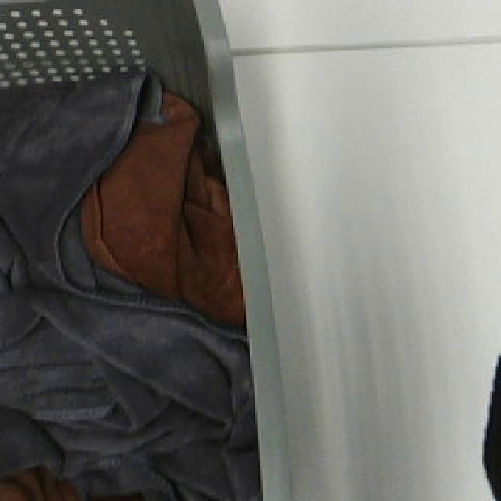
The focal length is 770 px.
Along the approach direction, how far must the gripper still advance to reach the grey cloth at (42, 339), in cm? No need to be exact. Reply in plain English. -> Around 25 cm to go.
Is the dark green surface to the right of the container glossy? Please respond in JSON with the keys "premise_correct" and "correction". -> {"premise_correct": false, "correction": "The surface to the right of the container is white, not dark green; it does appear somewhat glossy."}
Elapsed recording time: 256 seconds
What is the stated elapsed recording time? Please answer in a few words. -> 256 seconds
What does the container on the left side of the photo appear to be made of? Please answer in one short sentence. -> The container appears to be made of plastic.
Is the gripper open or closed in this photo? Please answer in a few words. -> It cannot be determined.
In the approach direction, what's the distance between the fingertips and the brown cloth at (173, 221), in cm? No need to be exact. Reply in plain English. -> Something like 28 cm.
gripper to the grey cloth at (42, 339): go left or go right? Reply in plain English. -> left
